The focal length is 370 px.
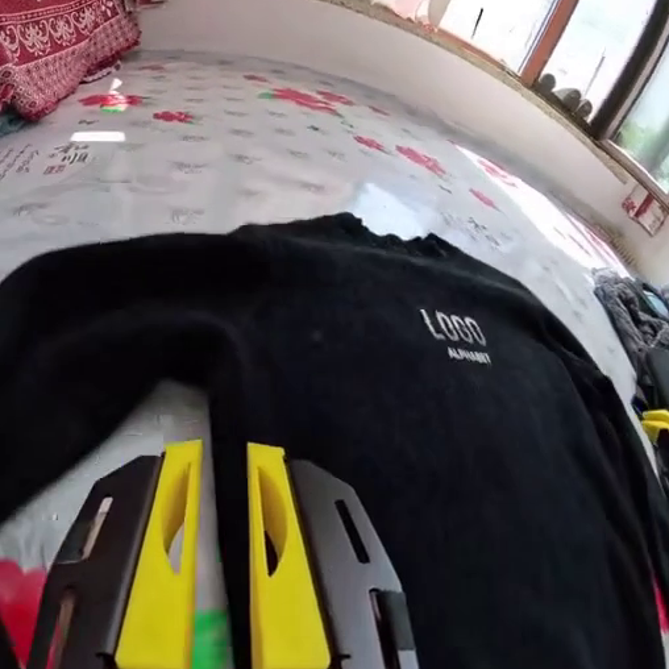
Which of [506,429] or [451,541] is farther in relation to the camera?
[506,429]

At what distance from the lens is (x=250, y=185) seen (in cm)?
52.5

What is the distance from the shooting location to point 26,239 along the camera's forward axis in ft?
0.999

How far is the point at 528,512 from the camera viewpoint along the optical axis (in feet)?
0.965

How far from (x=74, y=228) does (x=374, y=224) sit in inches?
16.06

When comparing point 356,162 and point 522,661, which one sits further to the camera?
point 356,162

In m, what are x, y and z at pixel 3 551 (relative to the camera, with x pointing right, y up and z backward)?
(-0.190, -0.116, -0.127)

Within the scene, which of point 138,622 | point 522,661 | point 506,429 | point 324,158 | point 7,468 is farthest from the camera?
point 324,158

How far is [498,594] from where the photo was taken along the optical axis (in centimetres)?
23.1

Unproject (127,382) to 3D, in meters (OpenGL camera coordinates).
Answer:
(-0.147, -0.029, -0.236)

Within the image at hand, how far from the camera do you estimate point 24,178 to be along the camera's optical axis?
0.384 meters

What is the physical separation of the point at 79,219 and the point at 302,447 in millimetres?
352

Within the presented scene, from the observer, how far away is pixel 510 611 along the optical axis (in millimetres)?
226

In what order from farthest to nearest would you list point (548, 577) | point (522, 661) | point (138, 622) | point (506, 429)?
point (506, 429) > point (548, 577) > point (522, 661) > point (138, 622)

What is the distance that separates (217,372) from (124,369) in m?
0.071

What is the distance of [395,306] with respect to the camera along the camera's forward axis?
0.391 m

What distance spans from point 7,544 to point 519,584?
381mm

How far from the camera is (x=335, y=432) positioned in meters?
0.271

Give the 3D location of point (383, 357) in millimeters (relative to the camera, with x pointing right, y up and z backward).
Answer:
(45, -19, -341)

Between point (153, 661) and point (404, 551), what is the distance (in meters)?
0.218

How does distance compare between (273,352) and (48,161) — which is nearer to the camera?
(273,352)

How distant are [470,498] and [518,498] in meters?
0.062

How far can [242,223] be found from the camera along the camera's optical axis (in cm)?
44.3
